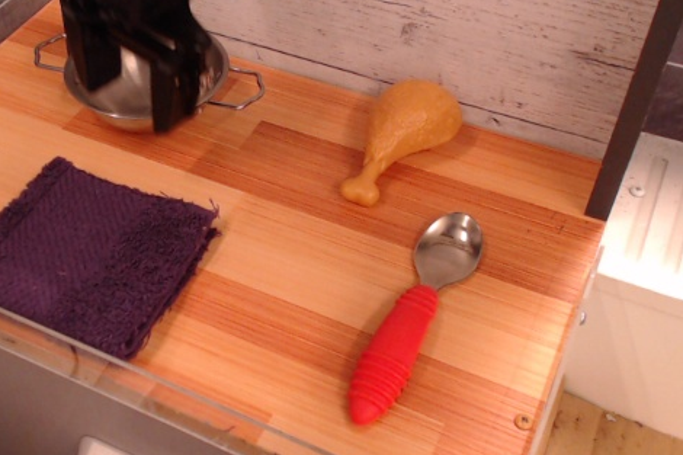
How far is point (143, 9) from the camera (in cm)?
44.0
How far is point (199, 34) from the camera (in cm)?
43.4
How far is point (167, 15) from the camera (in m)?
0.443
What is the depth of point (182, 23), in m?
0.439
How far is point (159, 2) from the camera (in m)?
0.448
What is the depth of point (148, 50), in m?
0.459
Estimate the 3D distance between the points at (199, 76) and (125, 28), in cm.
5.2
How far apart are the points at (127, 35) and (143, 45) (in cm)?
1.2
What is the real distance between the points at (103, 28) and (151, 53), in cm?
3.5
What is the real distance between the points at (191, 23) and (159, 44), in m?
0.025
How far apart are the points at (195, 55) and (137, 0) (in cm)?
3.9
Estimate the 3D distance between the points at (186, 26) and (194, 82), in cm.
2.8
